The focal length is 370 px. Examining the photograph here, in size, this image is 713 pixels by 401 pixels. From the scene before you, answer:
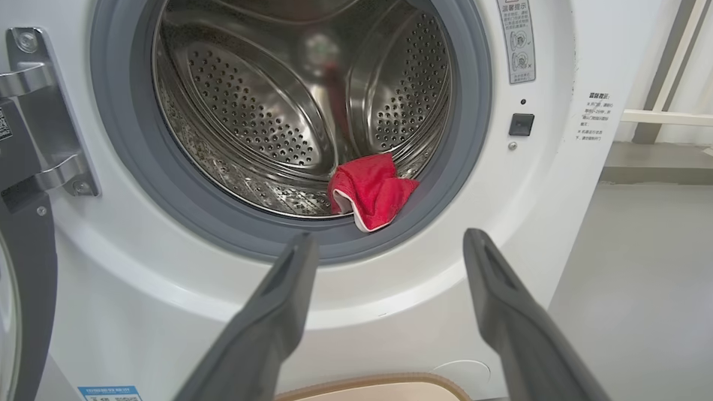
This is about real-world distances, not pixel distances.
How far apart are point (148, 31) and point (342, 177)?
233 millimetres

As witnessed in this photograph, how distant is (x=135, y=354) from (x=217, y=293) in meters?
0.123

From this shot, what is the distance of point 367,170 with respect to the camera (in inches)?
17.72

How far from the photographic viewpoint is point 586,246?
3.109 ft

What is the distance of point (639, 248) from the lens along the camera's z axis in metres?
0.936

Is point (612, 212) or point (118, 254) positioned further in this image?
point (612, 212)

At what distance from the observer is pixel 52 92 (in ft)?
0.999

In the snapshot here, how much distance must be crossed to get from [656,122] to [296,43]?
1.515 m

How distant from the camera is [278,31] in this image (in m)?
0.630

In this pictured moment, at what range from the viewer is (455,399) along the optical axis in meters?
0.446

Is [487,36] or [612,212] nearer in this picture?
[487,36]

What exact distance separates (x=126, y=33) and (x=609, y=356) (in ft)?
2.845

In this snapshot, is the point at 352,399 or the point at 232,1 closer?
the point at 352,399

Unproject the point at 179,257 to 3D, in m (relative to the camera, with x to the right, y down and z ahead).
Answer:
(-0.182, 0.060, 0.399)

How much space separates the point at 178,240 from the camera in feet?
1.278

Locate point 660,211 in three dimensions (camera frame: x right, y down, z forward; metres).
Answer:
(1.038, 0.037, 1.113)

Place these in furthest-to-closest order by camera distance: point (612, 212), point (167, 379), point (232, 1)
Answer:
point (612, 212), point (232, 1), point (167, 379)

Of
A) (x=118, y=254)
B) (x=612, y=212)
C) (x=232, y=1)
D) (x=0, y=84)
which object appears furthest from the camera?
(x=612, y=212)

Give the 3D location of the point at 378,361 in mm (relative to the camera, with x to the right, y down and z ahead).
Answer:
(30, 211, 474)

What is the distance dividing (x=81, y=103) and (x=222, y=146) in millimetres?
413

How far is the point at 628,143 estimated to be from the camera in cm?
147.6

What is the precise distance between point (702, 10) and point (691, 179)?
2.084ft

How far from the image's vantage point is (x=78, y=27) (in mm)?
290
